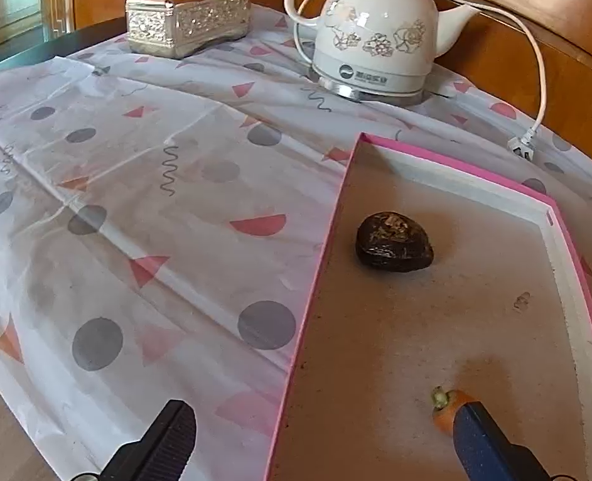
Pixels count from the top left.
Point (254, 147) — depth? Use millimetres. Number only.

325

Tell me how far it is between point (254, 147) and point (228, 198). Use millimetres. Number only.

71

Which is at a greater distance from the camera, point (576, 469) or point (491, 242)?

point (491, 242)

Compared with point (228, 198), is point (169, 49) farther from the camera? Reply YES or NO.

YES

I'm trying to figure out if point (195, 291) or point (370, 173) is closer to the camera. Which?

point (195, 291)

